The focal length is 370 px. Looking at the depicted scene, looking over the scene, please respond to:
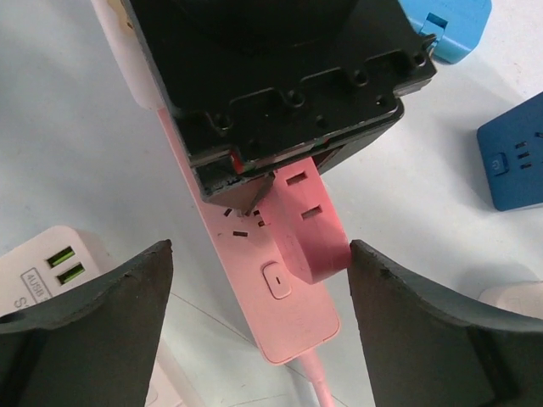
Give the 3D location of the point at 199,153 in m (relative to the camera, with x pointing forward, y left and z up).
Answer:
(0.091, 0.018, 0.012)

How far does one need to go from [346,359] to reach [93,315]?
0.549 feet

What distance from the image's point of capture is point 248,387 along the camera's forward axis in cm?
20.0

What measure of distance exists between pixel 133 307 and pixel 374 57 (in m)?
0.099

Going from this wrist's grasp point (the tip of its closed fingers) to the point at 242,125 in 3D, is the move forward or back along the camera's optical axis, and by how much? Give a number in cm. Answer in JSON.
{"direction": "back", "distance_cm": 5.5}

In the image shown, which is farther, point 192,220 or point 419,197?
point 419,197

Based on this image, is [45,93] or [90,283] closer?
[90,283]

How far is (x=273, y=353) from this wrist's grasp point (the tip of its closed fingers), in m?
0.063

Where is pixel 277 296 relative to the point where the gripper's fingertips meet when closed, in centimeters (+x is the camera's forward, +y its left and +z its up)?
(3.5, -0.8, -2.8)

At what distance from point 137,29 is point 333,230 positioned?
0.090 m

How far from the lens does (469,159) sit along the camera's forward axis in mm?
248

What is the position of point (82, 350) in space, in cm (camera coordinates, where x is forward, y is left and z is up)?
(7.5, 4.0, -3.1)

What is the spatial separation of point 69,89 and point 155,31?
16.0 centimetres

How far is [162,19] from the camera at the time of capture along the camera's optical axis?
0.296 feet

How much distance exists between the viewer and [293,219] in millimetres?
132

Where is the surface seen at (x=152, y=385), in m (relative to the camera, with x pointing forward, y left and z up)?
(0.165, 0.055, -0.084)

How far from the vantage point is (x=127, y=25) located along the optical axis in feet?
0.456

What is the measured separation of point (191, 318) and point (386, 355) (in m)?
0.128

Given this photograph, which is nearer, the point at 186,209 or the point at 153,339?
the point at 153,339

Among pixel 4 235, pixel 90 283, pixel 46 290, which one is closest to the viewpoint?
pixel 90 283

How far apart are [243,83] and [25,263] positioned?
0.144m

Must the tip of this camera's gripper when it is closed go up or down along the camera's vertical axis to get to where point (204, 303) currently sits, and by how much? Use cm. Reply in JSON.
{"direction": "down", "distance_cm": 3.7}

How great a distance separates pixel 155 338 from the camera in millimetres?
125

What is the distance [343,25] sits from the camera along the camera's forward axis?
0.322ft

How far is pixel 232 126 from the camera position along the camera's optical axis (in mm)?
92

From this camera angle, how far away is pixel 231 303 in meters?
0.207

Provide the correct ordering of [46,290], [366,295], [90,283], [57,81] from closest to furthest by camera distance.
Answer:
[90,283] → [366,295] → [46,290] → [57,81]
